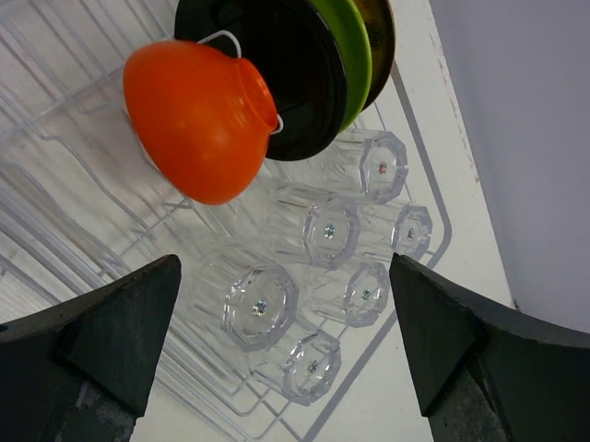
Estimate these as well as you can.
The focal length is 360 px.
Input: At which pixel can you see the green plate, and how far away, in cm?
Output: (348, 56), 24.9 centimeters
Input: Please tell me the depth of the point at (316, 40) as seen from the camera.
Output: It's roughly 22.9 centimeters from the lens.
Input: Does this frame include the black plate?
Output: Yes.
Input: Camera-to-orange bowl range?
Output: 20.0 centimeters from the camera.
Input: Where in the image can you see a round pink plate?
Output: I can't find the round pink plate in this picture.
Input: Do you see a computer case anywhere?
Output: No.
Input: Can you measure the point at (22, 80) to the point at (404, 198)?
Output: Roughly 45.4 centimeters.
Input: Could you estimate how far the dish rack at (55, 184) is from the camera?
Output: That's 26.5 centimeters.
